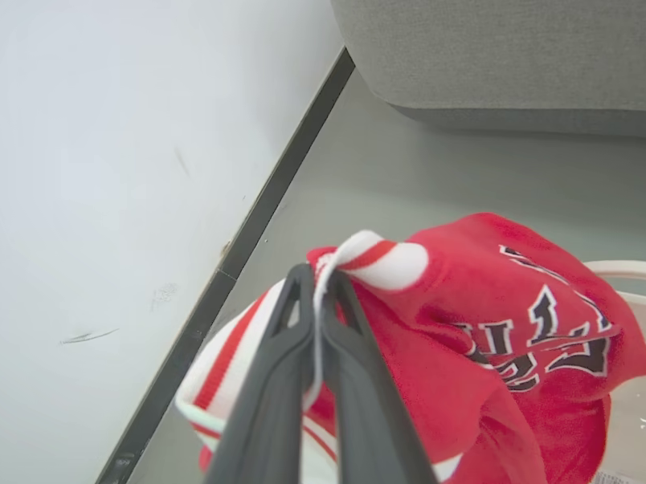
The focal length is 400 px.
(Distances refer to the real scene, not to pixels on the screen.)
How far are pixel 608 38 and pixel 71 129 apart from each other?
0.553 m

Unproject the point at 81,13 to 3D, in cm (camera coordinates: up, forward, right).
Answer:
(26.5, 42.9, -28.0)

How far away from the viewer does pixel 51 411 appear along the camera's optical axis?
0.516 m

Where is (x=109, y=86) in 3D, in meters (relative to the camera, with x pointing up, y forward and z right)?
(0.194, 0.472, -0.265)

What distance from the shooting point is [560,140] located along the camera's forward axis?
496 millimetres

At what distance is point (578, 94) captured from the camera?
0.351 meters

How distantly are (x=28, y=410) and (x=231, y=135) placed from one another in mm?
465

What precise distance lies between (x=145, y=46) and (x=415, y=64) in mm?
345

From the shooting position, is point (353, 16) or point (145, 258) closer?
point (353, 16)

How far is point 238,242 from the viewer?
2.215 ft

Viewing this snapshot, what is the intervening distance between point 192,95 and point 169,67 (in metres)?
0.048

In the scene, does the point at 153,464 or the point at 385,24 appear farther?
the point at 153,464

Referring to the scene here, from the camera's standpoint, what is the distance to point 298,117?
0.717 metres

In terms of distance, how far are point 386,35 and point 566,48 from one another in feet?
0.576

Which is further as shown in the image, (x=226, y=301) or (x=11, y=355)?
(x=226, y=301)

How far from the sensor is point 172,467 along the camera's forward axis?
0.581 metres

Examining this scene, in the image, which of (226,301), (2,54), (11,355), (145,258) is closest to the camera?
(2,54)

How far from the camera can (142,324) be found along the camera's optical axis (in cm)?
58.6

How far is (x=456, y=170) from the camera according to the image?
56.0cm

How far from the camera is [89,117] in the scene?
0.466m

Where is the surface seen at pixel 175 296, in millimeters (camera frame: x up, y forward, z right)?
(-85, 616, -229)

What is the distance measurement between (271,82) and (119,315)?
0.437 metres

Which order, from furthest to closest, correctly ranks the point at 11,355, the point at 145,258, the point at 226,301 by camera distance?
the point at 226,301, the point at 145,258, the point at 11,355
